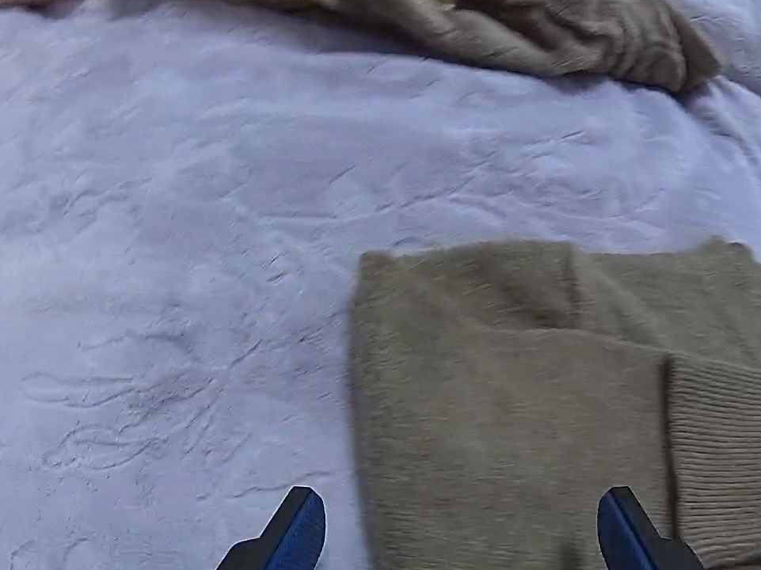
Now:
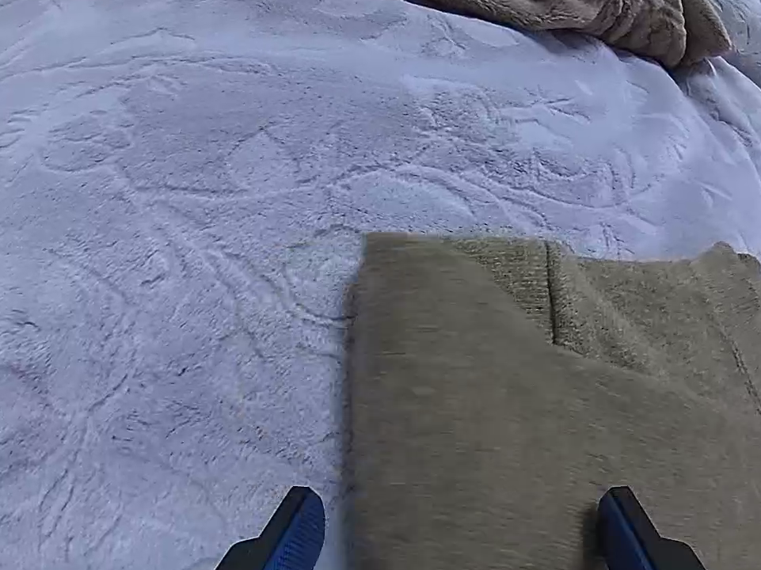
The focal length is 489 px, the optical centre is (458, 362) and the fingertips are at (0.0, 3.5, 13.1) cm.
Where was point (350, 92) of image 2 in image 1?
[406, 141]
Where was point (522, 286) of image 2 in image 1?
[544, 274]
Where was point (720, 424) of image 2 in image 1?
[716, 374]
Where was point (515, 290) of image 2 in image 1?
[537, 277]
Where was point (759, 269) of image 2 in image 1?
[749, 254]
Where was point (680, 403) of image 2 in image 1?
[678, 356]
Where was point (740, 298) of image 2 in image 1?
[731, 277]
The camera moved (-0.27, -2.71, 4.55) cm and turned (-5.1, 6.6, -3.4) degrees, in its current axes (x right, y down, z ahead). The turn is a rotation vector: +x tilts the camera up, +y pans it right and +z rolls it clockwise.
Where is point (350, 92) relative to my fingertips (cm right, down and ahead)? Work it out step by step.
In image 1: (406, 141)
Lens distortion: too large to triangulate
Depth by eye ≈ 14.6 cm
Right of the camera ≈ -3.7 cm
Down from the camera ≈ -9.2 cm
Offset = (right, down, depth) - fingertips = (-3.7, -9.2, 14.6) - (0.0, 3.5, 13.1) = (-3.7, -12.7, 1.5) cm
Between the fingers? no
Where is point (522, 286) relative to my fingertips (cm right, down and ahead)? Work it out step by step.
In image 1: (544, 274)
Lens distortion: small
Without the rotation = (544, 274) rotated by (5.1, -6.6, 3.4) degrees = (494, 233)
Parallax in y = 233 - 286 = -53 px
Pixels from centre = 233 - 362 = -129 px
Depth = (focal length × move down - pixels from centre × move ahead) / parallax = (489 × (-2.71) - (-129) × 4.55) / (-53) = (-1325.19 - (-586.95)) / (-53) = -738.24 / (-53) = 13.9 cm
Right of the camera = (x - centre x) × depth / focal length = (522 - 458) × 13.9 / 489 = 1.8 cm
Down from the camera = (y - centre y) × depth / focal length = (286 - 362) × 13.9 / 489 = -2.2 cm
Offset = (right, down, depth) - fingertips = (1.8, -2.2, 13.9) - (0.0, 3.5, 13.1) = (1.8, -5.7, 0.8) cm
Between the fingers? no
